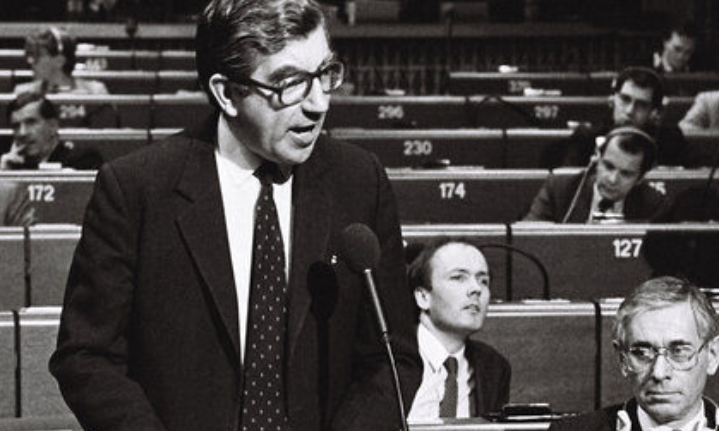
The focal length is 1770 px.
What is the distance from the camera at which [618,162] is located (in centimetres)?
627

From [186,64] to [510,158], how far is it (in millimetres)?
4974

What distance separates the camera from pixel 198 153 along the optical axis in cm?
237

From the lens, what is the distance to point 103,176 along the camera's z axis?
2327 mm

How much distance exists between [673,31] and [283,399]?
384 inches

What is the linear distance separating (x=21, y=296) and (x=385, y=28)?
8013 millimetres

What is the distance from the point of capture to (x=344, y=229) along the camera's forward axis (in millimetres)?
2287

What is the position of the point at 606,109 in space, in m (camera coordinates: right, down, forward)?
(1.38, -0.59, 9.87)

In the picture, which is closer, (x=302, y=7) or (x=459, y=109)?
(x=302, y=7)

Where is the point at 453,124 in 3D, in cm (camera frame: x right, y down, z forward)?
(53, -51, 1001)

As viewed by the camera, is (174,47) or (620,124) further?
(174,47)

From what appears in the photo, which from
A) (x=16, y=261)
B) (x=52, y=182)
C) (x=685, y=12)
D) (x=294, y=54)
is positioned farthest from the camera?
(x=685, y=12)

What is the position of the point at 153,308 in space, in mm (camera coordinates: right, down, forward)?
(-267, 120, 2314)

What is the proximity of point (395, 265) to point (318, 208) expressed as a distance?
0.49 feet

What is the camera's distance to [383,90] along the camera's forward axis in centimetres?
1278

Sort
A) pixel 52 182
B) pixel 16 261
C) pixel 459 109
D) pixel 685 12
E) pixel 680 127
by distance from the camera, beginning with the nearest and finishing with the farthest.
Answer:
1. pixel 16 261
2. pixel 52 182
3. pixel 680 127
4. pixel 459 109
5. pixel 685 12

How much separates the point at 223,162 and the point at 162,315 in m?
0.23

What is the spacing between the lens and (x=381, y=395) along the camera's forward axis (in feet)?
7.75

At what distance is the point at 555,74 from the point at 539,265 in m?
6.30

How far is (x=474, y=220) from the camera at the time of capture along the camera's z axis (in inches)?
274

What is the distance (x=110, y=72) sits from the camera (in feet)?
37.1

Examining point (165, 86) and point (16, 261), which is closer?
point (16, 261)

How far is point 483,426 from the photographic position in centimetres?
344
